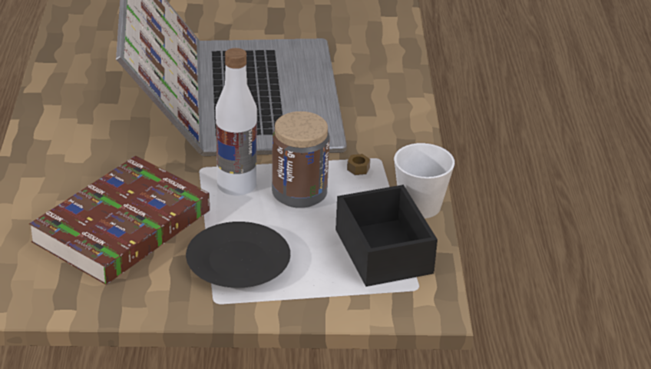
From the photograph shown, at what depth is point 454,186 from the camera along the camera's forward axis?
3.038m

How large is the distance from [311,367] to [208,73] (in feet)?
2.126

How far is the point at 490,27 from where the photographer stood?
364.6 centimetres

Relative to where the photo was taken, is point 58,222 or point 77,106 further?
point 77,106

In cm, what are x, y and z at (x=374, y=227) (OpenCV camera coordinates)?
(7.2, 6.3, 192.5)

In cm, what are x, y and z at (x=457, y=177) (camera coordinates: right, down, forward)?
(30.8, -1.5, 306.5)

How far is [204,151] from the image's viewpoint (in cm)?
205.4

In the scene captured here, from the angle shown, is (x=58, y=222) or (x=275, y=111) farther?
(x=275, y=111)

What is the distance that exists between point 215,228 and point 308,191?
15.1cm

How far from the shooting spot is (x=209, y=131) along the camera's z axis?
2.097 metres

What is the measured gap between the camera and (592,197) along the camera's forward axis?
3022mm

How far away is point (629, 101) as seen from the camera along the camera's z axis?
3.361 meters

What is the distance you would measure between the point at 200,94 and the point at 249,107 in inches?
11.63

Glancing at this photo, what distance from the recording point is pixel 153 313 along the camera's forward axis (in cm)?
176.4

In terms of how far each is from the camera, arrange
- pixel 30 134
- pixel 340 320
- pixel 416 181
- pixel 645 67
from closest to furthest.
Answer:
pixel 340 320 → pixel 416 181 → pixel 30 134 → pixel 645 67

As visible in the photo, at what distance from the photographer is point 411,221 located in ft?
6.188

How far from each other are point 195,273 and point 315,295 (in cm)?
16.8
